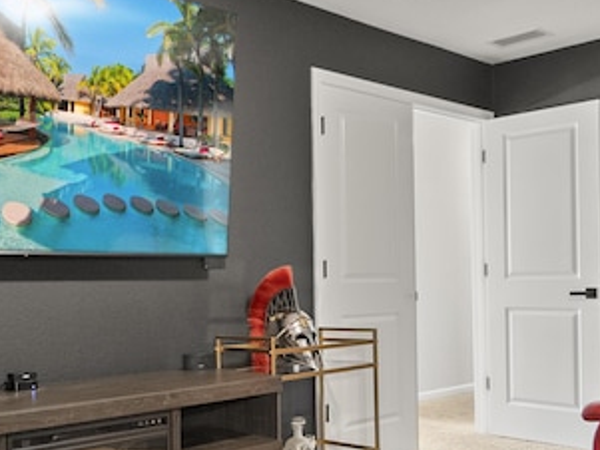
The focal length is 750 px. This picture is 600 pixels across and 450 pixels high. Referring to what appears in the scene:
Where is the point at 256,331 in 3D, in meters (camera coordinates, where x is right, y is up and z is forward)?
(-0.21, -0.50, 3.48)

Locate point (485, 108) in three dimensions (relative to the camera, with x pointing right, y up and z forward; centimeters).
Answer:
(131, 82, 540)

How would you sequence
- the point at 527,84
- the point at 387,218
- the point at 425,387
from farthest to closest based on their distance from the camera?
the point at 425,387
the point at 527,84
the point at 387,218

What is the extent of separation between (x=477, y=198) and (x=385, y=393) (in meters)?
1.63

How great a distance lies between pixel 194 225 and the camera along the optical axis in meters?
3.30

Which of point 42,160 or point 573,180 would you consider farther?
point 573,180

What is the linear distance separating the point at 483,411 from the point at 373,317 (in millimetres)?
1329

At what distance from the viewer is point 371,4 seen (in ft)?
13.8

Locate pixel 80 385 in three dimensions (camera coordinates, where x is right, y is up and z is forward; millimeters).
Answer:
(-826, -605, 2775)

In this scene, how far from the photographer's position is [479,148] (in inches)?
205

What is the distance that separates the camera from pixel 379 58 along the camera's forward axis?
180 inches

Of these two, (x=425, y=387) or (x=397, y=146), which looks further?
(x=425, y=387)

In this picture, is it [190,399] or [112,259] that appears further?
[112,259]

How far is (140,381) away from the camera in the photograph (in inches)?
113

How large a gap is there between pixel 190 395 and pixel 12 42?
4.68ft

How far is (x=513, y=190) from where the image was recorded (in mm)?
4997

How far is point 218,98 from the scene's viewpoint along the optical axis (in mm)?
3422

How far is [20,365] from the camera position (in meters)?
2.83

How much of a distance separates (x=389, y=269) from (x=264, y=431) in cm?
167

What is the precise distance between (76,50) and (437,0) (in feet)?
6.87

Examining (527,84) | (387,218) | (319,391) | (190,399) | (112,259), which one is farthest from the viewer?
(527,84)

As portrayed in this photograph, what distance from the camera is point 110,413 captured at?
2439mm

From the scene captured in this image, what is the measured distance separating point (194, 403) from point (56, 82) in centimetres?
131
